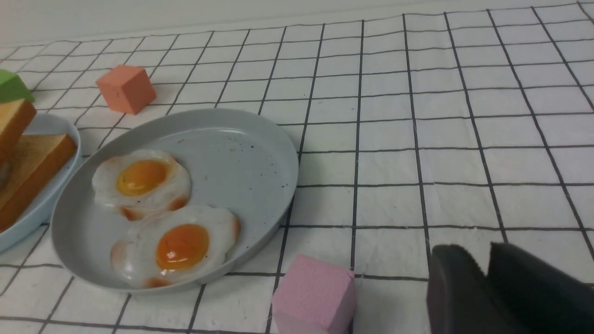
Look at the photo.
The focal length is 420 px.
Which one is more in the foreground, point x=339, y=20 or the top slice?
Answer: top slice
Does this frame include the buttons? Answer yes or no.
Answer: No.
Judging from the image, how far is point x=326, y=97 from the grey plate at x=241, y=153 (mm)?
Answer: 104
